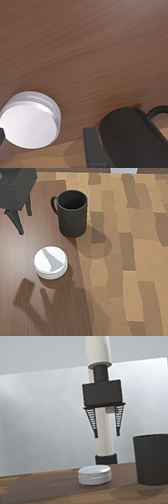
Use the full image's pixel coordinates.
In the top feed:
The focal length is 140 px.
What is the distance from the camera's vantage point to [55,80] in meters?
0.191

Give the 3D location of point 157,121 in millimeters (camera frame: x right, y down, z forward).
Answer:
(120, 64, 237)

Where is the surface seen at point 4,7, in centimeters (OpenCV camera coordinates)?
(-8.8, -8.3, 15.2)

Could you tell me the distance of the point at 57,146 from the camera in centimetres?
24.2

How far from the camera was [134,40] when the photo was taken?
18.0 centimetres

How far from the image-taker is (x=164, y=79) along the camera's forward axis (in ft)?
0.675

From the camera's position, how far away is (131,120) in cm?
19.0

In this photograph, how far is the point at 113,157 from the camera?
6.41 inches

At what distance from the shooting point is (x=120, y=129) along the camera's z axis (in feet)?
0.597

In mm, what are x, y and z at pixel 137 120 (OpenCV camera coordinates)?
(70, 50, 189)

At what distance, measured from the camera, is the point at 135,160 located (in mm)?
139

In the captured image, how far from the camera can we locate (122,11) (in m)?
0.167
